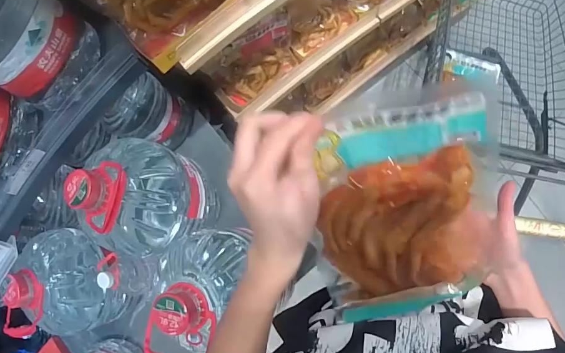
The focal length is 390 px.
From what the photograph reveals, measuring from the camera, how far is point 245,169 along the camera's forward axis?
0.280 meters

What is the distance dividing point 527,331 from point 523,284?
84mm

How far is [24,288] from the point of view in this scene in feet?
1.859

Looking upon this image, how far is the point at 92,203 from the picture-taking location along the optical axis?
571 millimetres

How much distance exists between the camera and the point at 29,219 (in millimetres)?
874

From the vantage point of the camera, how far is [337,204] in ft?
1.066

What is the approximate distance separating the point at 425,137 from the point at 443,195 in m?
0.059

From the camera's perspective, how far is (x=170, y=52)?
0.581m

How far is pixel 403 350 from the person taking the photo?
12.31 inches

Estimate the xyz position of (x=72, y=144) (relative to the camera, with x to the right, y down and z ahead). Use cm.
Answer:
(-36.7, -6.1, 59.6)

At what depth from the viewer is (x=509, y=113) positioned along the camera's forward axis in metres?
0.998

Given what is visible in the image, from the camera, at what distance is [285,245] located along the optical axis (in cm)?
30.0

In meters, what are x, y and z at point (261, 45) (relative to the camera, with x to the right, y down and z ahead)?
(-0.056, -0.299, 0.851)

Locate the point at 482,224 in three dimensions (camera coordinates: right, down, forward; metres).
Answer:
(0.212, 0.049, 0.371)

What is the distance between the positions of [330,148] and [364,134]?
3.0 cm
